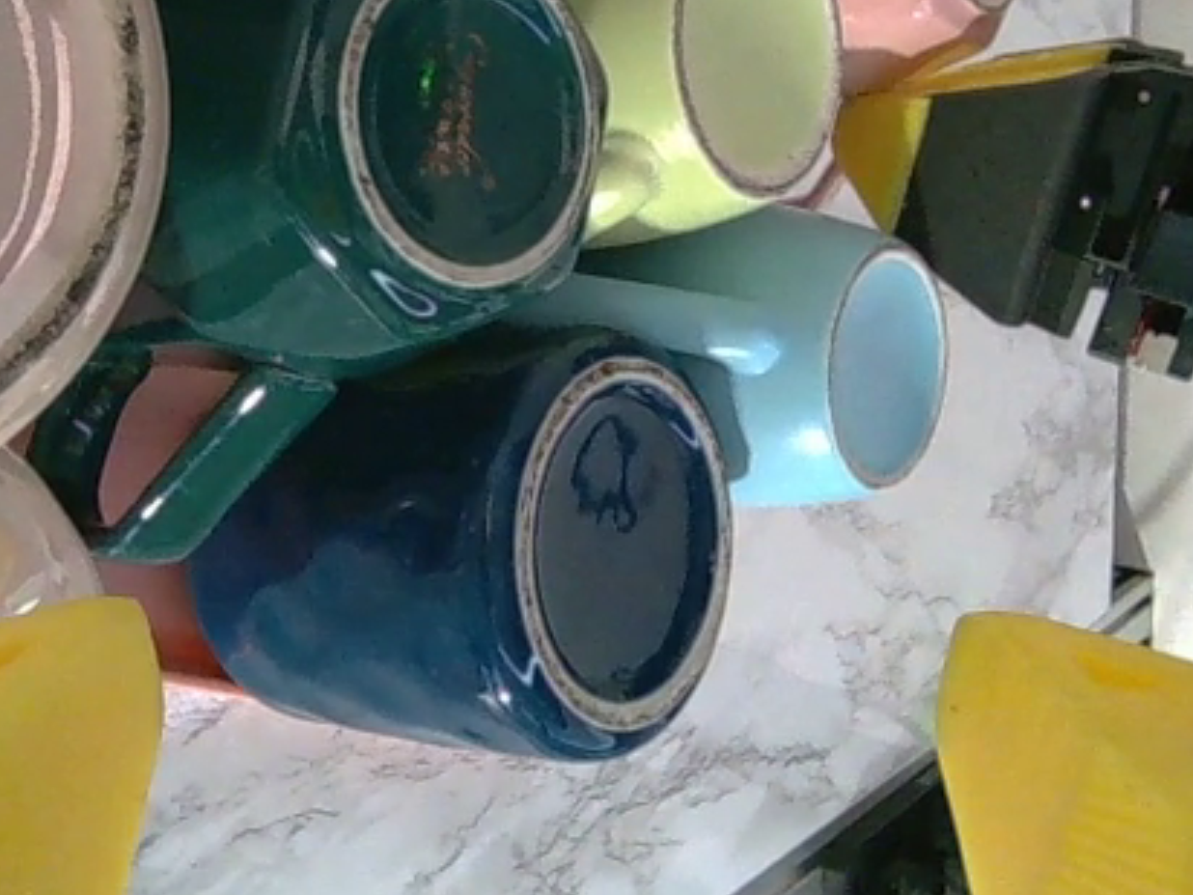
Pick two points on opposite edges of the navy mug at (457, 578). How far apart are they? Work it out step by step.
Real span ≈ 7.4 cm
Edge pixels: (437, 743), (488, 341)
Apparent span = √((488 - 437)² + (743 - 341)²) = 405 px
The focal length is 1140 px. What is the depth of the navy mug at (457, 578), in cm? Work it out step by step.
Depth = focal length · real span / apparent span = 1140 · 7.4 / 405 = 20.8 cm
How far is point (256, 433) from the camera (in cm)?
17.2
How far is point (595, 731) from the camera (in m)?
0.200
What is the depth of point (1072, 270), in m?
0.258
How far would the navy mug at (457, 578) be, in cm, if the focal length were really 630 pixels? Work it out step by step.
Depth = focal length · real span / apparent span = 630 · 7.4 / 405 = 11.5 cm
